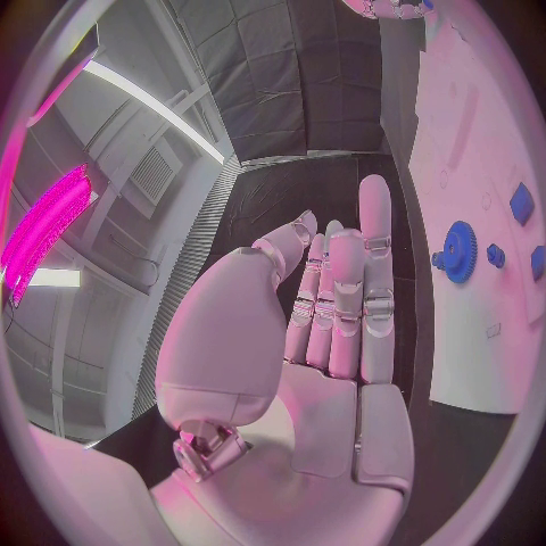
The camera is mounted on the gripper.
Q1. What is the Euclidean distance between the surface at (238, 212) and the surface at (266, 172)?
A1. 38.7 cm

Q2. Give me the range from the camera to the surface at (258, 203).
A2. 110.8 cm

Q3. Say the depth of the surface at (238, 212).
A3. 116.5 cm

